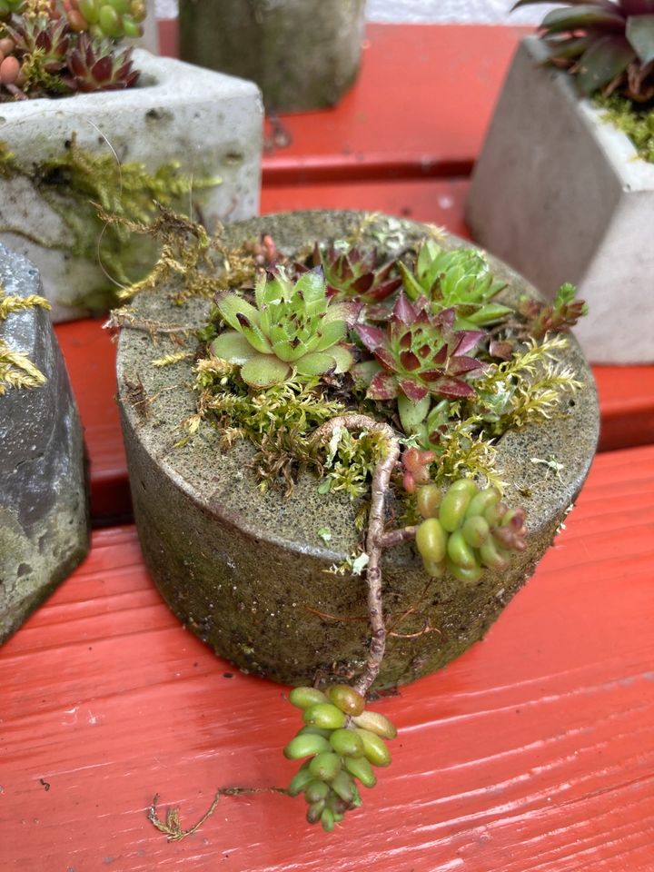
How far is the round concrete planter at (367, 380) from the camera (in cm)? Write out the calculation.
Edges: (120, 425), (600, 425)
True span ≈ 12.9 cm
Apparent span = 600 - 120 = 480 px
Focal length ≈ 1080 px
Depth = focal length · true span / apparent span = 1080 · 12.9 / 480 = 29.0 cm
